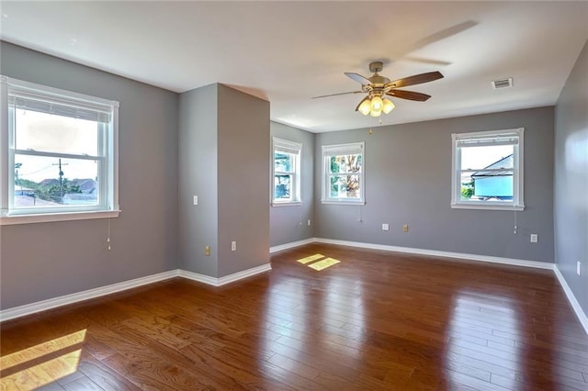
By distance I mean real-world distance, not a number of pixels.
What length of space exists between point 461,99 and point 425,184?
5.98 ft

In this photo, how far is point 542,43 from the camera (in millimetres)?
2793

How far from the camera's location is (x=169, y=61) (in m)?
3.24

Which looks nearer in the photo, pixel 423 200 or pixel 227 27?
pixel 227 27

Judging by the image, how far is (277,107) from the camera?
5008mm

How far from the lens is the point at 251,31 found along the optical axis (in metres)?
2.61

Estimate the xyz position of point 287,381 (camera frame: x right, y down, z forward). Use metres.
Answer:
(-0.04, 1.17, 2.01)

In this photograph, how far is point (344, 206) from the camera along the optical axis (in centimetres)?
683

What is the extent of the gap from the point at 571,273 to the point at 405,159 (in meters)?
3.18

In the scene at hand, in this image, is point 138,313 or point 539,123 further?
point 539,123

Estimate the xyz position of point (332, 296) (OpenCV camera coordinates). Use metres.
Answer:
(0.43, 1.14, 3.58)

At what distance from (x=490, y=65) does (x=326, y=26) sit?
191 centimetres

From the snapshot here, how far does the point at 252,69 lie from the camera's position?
344 cm

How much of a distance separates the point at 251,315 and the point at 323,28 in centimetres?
260

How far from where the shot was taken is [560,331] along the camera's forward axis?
8.89 feet

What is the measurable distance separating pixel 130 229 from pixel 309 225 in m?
3.98

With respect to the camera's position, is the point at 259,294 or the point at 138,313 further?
the point at 259,294

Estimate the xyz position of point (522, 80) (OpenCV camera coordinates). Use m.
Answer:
(2.66, -1.34, 3.72)

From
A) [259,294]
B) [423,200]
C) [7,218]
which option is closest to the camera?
[7,218]

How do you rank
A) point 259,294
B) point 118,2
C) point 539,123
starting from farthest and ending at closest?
1. point 539,123
2. point 259,294
3. point 118,2

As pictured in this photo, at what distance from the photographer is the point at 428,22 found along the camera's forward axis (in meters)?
2.44

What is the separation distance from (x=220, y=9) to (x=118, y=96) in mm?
2030

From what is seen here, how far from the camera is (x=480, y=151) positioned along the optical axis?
5438 millimetres
